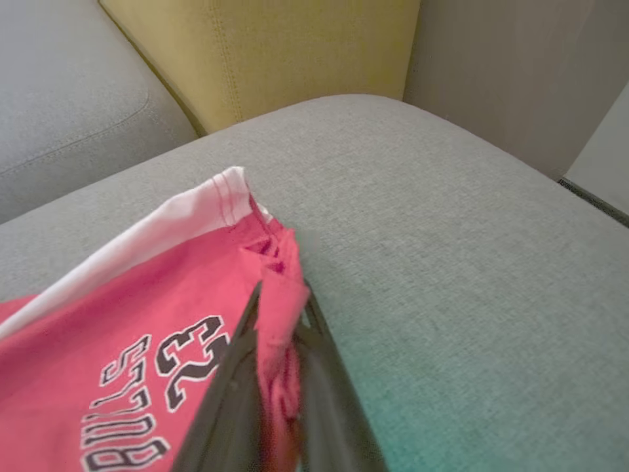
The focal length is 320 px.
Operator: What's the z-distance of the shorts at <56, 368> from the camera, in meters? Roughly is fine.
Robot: About 0.13 m
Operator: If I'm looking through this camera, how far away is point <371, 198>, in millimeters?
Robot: About 204 mm
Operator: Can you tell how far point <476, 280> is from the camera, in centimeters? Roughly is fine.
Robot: About 16 cm
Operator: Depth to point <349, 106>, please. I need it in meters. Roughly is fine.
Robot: About 0.29 m
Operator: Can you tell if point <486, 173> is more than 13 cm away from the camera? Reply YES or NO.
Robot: YES
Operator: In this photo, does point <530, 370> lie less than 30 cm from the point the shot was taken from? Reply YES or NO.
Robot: YES
